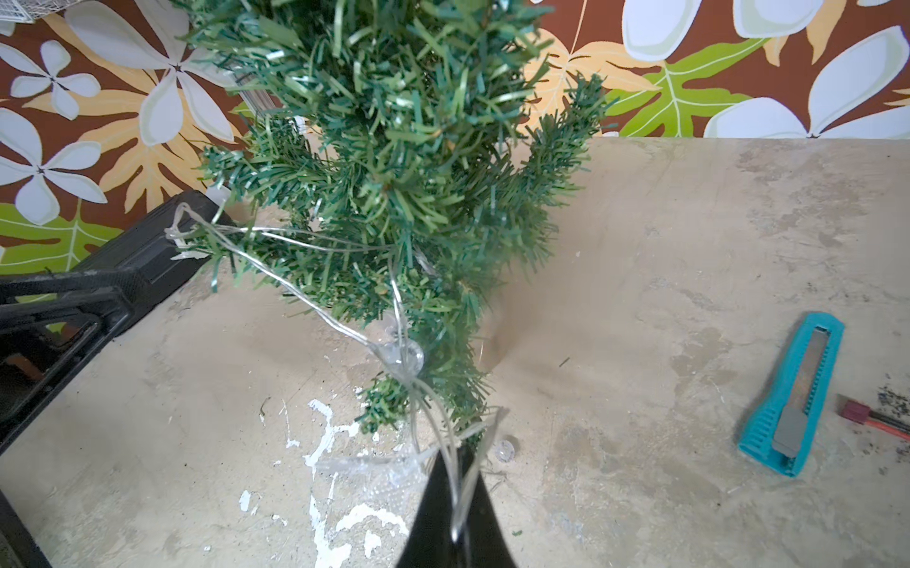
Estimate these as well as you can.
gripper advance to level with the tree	5.7 centimeters
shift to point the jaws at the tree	left: 1.7 centimeters; up: 9.7 centimeters
